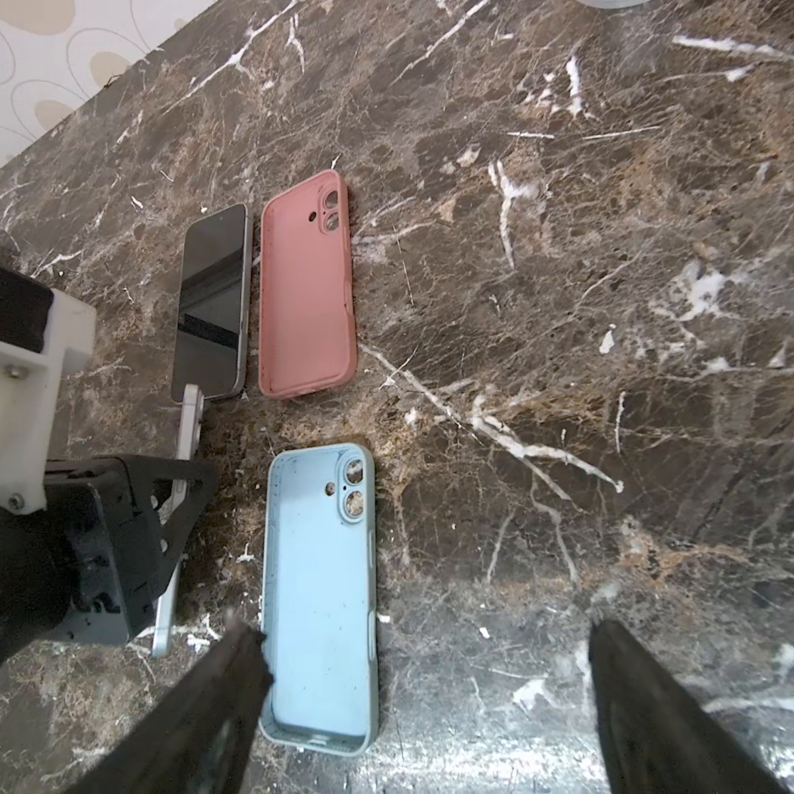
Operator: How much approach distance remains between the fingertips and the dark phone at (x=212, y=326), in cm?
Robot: 26.1
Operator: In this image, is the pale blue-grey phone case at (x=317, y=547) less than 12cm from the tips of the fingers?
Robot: No.
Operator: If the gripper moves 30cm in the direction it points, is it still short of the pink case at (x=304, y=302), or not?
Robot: No.
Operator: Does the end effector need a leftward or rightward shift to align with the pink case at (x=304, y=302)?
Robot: left
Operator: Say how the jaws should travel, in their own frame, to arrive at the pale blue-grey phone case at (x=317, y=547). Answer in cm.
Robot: 6.5 left; 10.7 down; 13.6 forward
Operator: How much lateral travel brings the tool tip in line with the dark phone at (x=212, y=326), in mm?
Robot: 165 left
